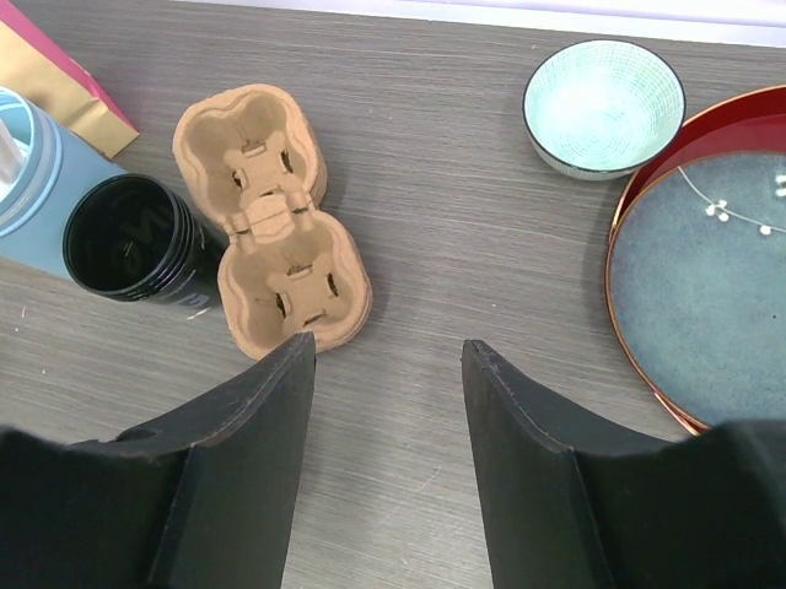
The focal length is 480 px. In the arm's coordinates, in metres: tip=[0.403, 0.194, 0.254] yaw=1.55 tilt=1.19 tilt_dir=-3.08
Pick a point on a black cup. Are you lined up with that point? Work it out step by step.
Black cup: pixel (135, 244)
Spot straight below the gripper: (445, 410)
Gap right in the picture: about -0.234 m
Gap up in the picture: about 0.120 m
Picture right, in the arm's axes = (cos(yaw), sin(yaw)) = (cos(1.55), sin(1.55)) = (0.021, 1.000)
Picture up, in the arm's axes = (-sin(yaw), cos(yaw)) = (-1.000, 0.021)
Move = gap right * picture right + gap up * picture up = -0.234 * (0.021, 1.000) + 0.120 * (-1.000, 0.021) = (-0.125, -0.231) m
Goal = tip + move = (0.403, 0.194) + (-0.125, -0.231) = (0.278, -0.037) m
Length of the move = sqrt((-0.125)^2 + (-0.231)^2) = 0.263 m
Lined up (within 0.02 m)? 0.263 >= 0.02, so no
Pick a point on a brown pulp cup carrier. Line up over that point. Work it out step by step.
Brown pulp cup carrier: pixel (292, 276)
Spot straight below the gripper: (445, 410)
Gap right in the picture: about -0.120 m
Gap up in the picture: about 0.104 m
Picture right, in the arm's axes = (cos(yaw), sin(yaw)) = (cos(1.55), sin(1.55)) = (0.021, 1.000)
Picture up, in the arm's axes = (-sin(yaw), cos(yaw)) = (-1.000, 0.021)
Move = gap right * picture right + gap up * picture up = -0.120 * (0.021, 1.000) + 0.104 * (-1.000, 0.021) = (-0.107, -0.118) m
Goal = tip + move = (0.403, 0.194) + (-0.107, -0.118) = (0.296, 0.076) m
Length of the move = sqrt((-0.107)^2 + (-0.118)^2) = 0.159 m
Lined up to begin with (within 0.02 m)? 0.159 >= 0.02, so no
